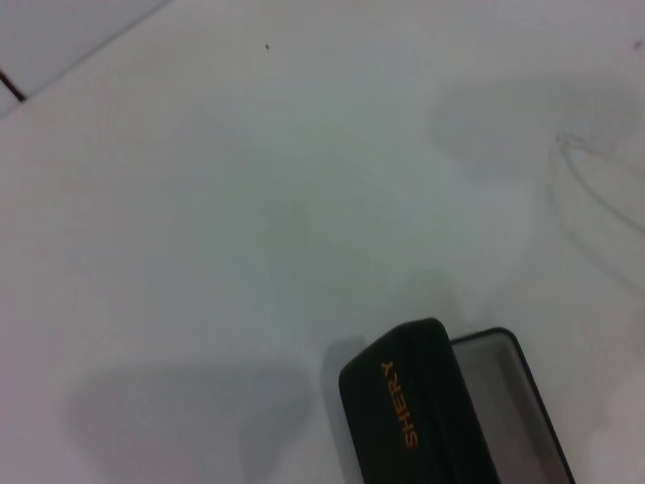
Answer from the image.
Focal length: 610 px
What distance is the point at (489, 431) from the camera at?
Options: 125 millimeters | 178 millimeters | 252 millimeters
252 millimeters
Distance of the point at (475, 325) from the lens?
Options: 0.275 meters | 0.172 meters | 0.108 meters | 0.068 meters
0.275 meters
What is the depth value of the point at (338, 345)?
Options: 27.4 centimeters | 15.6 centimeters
27.4 centimeters
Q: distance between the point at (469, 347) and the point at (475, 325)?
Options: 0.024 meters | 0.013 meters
0.013 meters
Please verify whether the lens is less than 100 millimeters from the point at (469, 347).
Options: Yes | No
No
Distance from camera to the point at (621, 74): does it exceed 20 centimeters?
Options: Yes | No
Yes
